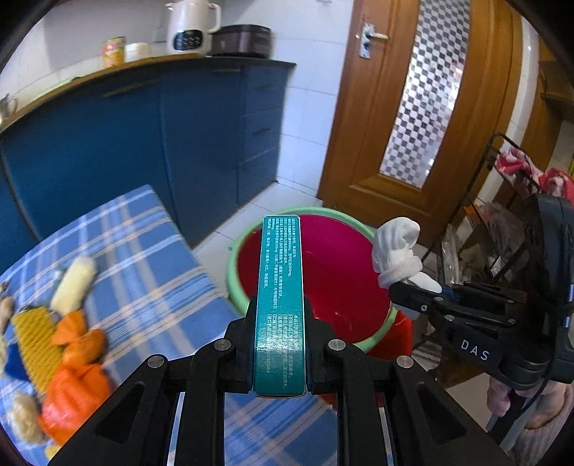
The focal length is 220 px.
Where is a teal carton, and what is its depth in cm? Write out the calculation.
Position in the image: (282, 287)
Edges: (256, 306), (304, 306)
Size in pixels = 304 − 256 = 48 px
Physical size ≈ 2.0 cm
Depth = focal length × physical size / size in pixels = 220 × 2.0 / 48 = 9.2 cm
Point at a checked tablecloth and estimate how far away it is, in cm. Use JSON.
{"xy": [144, 258], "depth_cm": 24.0}
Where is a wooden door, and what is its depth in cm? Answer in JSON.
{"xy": [413, 108], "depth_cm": 71.2}
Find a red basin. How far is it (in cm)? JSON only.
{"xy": [341, 258], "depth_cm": 40.2}
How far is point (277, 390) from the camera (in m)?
0.068
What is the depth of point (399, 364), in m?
0.060
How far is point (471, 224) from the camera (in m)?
0.505
